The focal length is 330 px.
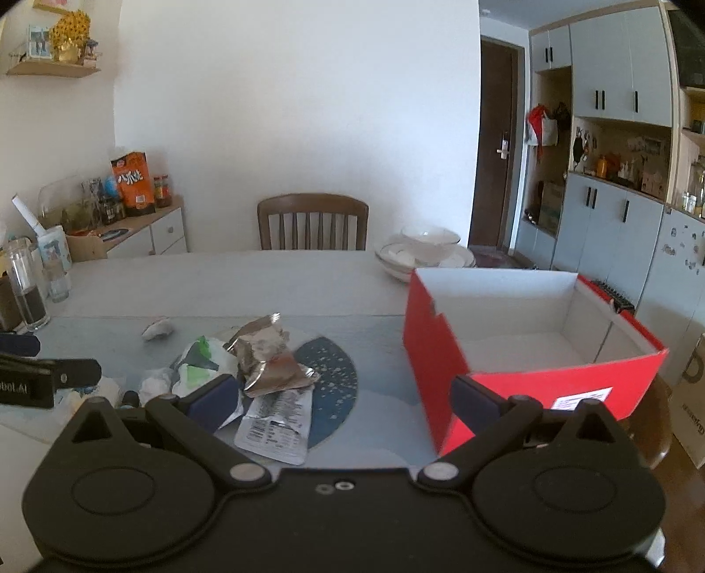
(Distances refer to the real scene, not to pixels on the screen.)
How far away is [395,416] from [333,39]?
53.18 inches

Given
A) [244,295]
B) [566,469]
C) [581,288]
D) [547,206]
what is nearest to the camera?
[566,469]

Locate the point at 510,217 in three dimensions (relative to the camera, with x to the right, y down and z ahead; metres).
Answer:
(1.631, -0.838, 2.900)

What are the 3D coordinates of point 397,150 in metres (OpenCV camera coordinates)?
(0.214, -0.621, 1.246)

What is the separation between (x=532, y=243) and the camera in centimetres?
266.0

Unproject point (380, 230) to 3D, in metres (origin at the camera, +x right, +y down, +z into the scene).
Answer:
(0.149, -0.311, 1.411)

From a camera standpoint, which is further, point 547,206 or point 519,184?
point 519,184

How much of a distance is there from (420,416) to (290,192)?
1183 millimetres

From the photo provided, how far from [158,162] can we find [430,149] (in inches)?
46.85

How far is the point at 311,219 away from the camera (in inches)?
52.81

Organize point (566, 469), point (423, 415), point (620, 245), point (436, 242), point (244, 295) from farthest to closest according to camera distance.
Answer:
point (620, 245) → point (436, 242) → point (244, 295) → point (423, 415) → point (566, 469)

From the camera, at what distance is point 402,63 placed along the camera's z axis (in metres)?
1.064

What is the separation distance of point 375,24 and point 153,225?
1186 mm

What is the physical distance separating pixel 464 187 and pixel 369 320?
1095 mm

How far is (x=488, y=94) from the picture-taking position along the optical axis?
2.416 meters

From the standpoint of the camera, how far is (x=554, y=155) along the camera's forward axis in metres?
2.319

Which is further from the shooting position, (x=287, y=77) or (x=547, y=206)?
(x=547, y=206)

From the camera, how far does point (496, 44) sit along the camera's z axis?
215.0 centimetres

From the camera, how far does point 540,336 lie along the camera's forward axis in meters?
0.450

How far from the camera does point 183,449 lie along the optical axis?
0.063 meters

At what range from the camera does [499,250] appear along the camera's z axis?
3.123m

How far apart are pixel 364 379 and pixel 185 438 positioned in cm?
33.0

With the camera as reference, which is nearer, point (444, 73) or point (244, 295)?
point (244, 295)
